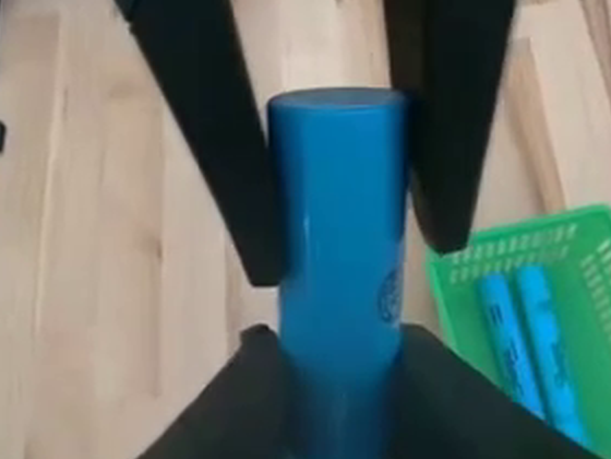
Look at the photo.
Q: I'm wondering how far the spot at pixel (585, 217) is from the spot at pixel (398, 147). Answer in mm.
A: 370 mm.
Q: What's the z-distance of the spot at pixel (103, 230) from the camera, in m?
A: 0.507 m.
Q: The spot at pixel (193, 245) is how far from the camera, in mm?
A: 495 mm.
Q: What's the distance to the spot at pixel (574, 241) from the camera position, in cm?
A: 44.2 cm.
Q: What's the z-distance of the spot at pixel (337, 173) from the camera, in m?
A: 0.082 m.
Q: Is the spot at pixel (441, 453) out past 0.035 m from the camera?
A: Yes.
